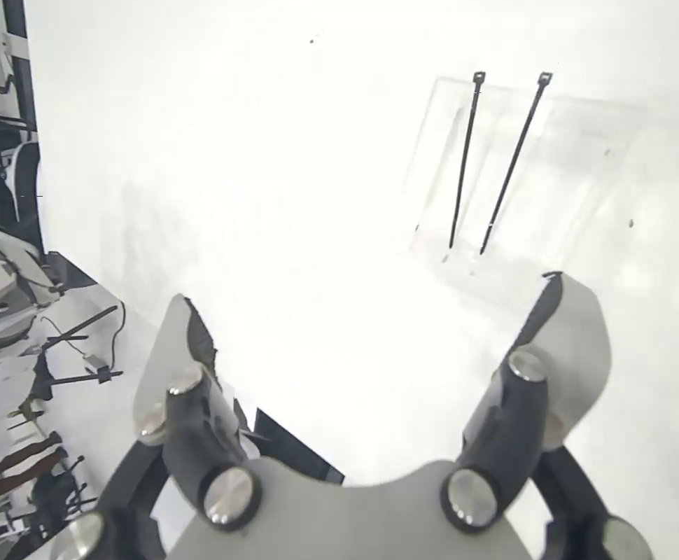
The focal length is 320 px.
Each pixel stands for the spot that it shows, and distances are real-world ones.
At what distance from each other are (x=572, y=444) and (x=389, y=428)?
0.14m

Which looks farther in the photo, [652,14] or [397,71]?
[397,71]

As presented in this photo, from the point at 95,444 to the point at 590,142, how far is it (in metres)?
3.71

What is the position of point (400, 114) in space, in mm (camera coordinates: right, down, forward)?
(43, -114, 208)

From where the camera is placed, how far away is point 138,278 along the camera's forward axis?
0.50 meters

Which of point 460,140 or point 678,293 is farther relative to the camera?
point 460,140

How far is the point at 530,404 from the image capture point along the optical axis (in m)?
0.07

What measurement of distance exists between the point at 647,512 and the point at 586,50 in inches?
10.25

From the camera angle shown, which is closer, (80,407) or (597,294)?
(597,294)

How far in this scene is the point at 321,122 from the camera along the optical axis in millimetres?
249

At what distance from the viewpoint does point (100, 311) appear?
2216mm

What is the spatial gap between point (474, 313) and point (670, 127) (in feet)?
0.45

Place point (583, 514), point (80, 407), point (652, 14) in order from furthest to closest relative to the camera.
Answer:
point (80, 407)
point (652, 14)
point (583, 514)

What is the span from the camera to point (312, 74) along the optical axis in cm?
24.3

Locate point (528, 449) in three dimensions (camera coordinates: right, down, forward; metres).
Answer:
(0.042, 0.037, 0.064)

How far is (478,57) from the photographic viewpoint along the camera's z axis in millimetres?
171

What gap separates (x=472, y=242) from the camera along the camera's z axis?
19.6cm

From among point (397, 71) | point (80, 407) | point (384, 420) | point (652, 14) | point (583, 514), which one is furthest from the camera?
point (80, 407)

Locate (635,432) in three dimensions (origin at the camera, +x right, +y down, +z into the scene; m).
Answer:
(0.170, 0.087, 0.159)

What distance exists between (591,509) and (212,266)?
0.38 metres

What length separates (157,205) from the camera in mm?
421

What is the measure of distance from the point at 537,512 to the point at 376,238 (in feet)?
0.73

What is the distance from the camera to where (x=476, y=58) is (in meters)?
0.17
